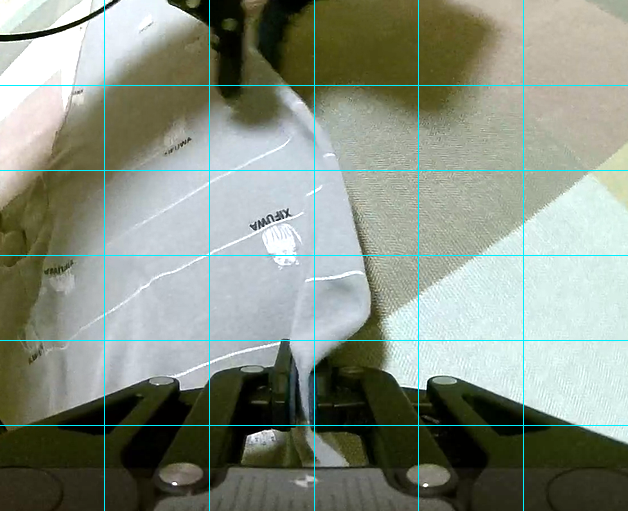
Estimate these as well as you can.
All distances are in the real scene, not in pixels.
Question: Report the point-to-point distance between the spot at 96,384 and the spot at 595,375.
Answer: Estimated: 211 mm.

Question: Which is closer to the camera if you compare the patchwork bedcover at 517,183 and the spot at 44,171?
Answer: The patchwork bedcover at 517,183, by the look of it.

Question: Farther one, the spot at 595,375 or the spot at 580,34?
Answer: That's the spot at 580,34.

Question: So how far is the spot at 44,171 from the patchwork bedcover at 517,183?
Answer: They're about 307 mm apart.

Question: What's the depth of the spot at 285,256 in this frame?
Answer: 174 mm, roughly.

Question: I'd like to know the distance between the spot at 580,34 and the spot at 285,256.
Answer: About 211 mm.

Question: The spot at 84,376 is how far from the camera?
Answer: Around 177 mm.

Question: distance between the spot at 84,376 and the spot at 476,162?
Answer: About 209 mm apart.

